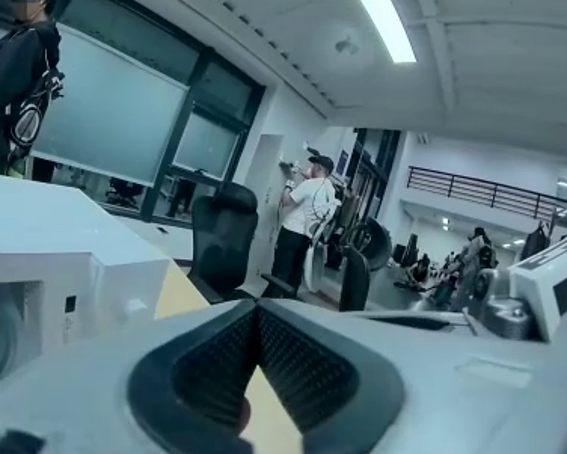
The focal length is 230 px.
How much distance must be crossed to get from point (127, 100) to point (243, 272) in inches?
78.68

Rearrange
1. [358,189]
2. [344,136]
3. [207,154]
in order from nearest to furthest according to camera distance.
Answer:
[207,154], [344,136], [358,189]

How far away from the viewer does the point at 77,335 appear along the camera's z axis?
18.4cm

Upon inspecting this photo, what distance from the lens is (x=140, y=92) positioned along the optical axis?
69.15 inches

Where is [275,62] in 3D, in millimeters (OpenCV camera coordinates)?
(-43, -1975, 2322)

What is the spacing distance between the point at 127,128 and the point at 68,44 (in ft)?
3.383

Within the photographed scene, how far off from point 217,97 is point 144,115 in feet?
3.086

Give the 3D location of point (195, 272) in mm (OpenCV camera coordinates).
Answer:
(-487, 264, 1214)

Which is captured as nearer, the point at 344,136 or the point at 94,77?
the point at 94,77

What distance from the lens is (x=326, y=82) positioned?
106.54 inches

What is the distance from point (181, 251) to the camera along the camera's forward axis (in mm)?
2133

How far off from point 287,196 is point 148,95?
177.5 cm

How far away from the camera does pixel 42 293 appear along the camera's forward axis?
0.143 m

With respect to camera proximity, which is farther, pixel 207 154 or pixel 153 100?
pixel 207 154

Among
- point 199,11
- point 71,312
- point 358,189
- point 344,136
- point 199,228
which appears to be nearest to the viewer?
point 71,312

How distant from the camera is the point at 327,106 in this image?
3.240 m

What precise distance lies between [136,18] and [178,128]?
4.285 ft

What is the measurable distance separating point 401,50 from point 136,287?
205.2 centimetres

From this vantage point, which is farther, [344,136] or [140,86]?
[344,136]

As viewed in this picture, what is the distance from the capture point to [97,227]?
0.747ft

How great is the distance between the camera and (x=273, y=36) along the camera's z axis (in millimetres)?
2017

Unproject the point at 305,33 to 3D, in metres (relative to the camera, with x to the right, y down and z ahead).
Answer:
(0.298, -1.965, 1.865)

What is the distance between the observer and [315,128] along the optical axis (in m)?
3.334
